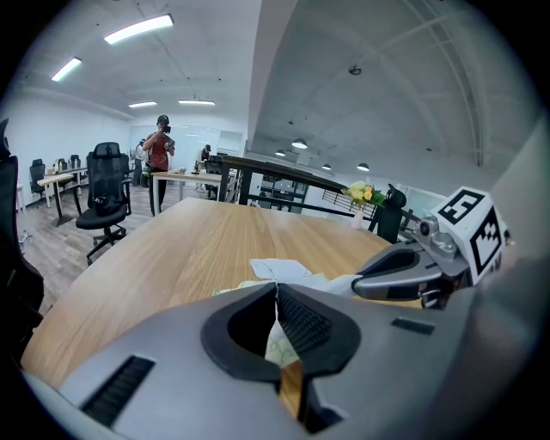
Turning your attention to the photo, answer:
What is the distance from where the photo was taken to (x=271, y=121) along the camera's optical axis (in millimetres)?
4415

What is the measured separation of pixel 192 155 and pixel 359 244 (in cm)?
562.8

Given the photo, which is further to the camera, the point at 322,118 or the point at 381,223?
the point at 322,118

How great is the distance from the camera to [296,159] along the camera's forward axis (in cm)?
637.6

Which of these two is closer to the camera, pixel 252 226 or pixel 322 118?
pixel 252 226

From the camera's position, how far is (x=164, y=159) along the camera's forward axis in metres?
1.527

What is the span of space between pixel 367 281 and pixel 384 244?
724 millimetres

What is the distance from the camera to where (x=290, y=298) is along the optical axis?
0.271ft

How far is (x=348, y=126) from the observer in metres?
3.607

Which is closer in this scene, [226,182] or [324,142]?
[226,182]

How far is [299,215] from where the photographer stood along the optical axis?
0.770 metres

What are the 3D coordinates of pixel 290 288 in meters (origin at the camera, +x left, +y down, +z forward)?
(-0.013, 0.054, 0.095)

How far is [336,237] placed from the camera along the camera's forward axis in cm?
54.7

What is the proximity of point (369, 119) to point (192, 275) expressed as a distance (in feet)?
16.581

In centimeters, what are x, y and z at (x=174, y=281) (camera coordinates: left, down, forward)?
(16.7, 10.4, 17.5)

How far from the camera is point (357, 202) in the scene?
72.2 cm

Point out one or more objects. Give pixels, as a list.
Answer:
- pack (282, 347)

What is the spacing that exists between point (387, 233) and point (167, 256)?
4.399 ft
